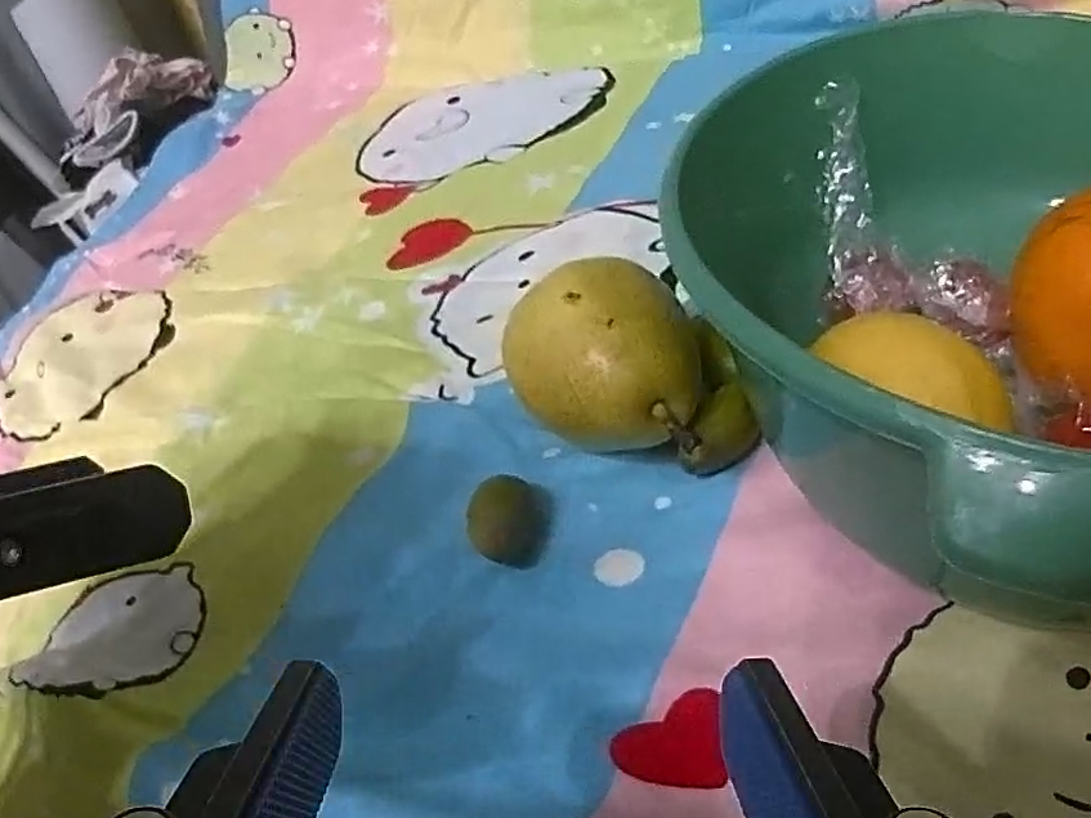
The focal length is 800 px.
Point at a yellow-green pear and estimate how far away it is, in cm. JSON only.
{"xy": [599, 354], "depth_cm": 20.1}
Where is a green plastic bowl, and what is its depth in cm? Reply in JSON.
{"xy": [1056, 542], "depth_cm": 9.6}
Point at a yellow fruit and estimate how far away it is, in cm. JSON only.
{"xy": [915, 367], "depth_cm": 15.4}
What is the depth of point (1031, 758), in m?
0.132
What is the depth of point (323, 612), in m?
0.228
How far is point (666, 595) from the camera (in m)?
0.195
